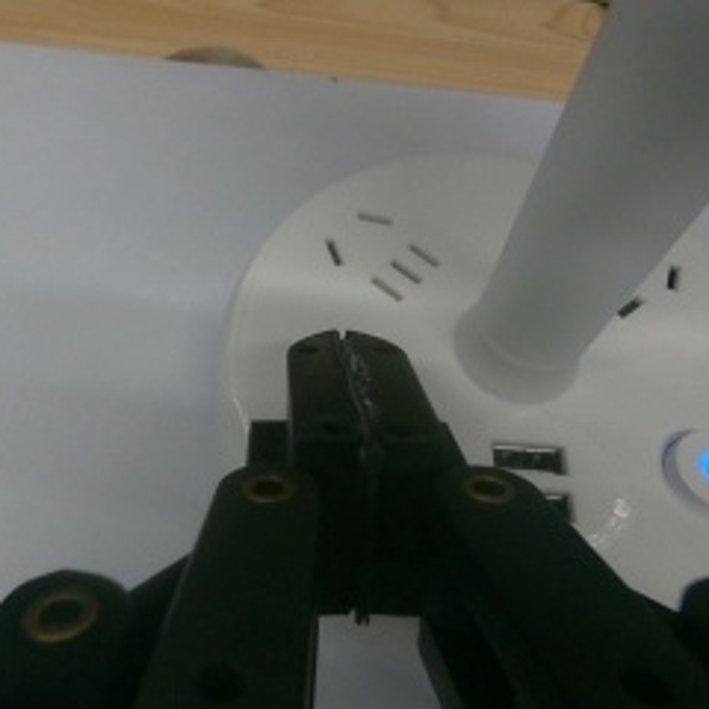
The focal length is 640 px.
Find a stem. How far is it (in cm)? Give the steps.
Pixel: (642, 178)
Endpoints: (568, 103), (701, 211)
Size in the image = √((701 − 568)² + (211 − 103)²) = 171 px
True size ≈ 2.2 cm
Depth = focal length × true size / size in the image = 640 × 2.2 / 171 = 8.2 cm
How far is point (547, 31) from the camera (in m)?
0.27
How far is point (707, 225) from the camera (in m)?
0.19
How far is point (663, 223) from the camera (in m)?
0.09
